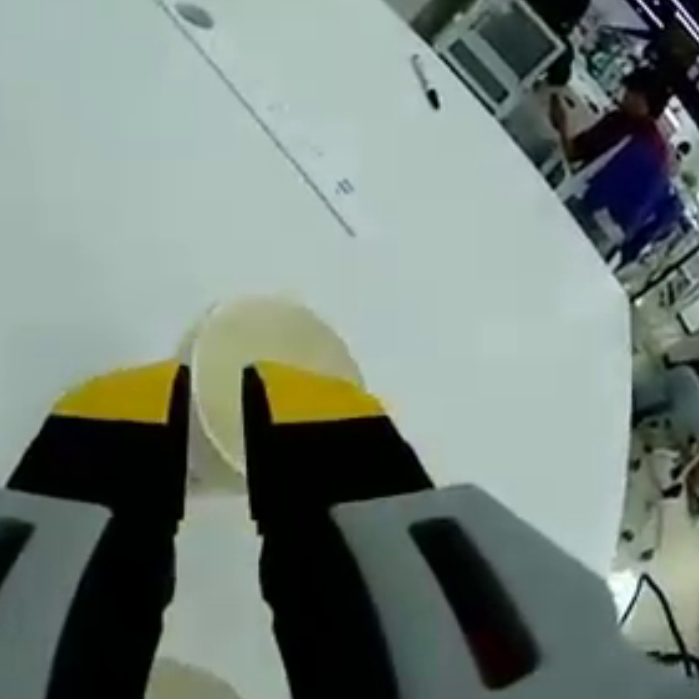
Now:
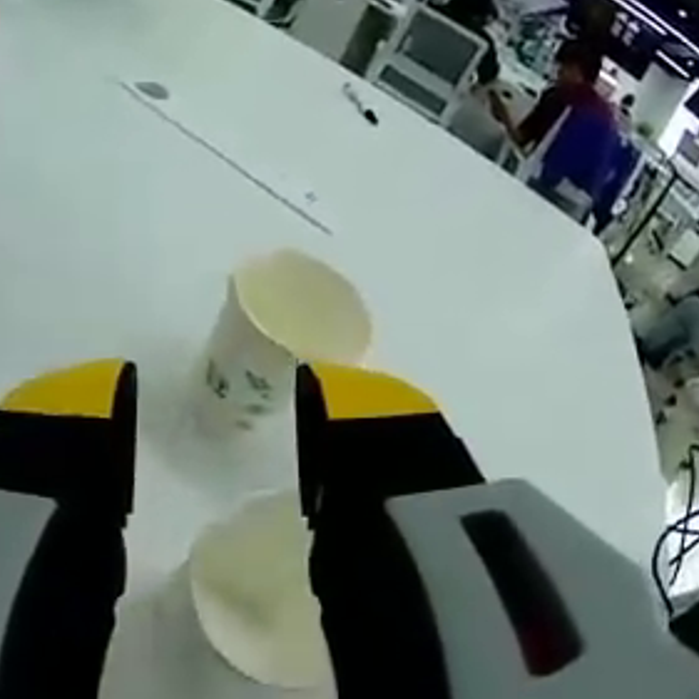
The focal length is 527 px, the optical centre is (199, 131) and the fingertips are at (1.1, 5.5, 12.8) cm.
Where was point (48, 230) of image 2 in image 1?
[15, 172]
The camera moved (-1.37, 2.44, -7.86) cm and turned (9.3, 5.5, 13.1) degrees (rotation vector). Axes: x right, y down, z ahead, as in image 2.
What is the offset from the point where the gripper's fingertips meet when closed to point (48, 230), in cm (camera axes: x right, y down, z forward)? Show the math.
Match in image 1: (15, 172)
Lens distortion: small
Without the rotation = (15, 172) rotated by (-9.3, -5.5, -13.1) degrees = (-25, 313)
Parallax in y = 313 - 230 = 83 px
Pixels from centre = 313 - 131 = 182 px
Depth = (focal length * move down - pixels from centre * move ahead) / parallax = (527 * 2.44 - 182 * (-7.86)) / 83 = (1285.88 - (-1430.52)) / 83 = 2716.4 / 83 = 32.7 cm
Right of the camera ~ -9.8 cm
Down from the camera ~ 6.4 cm
From the fingertips = (right, down, depth) - fingertips = (-9.8, 6.4, 32.7) - (1.1, 5.5, 12.8) = (-10.9, 0.9, 19.9) cm
Between the fingers? no
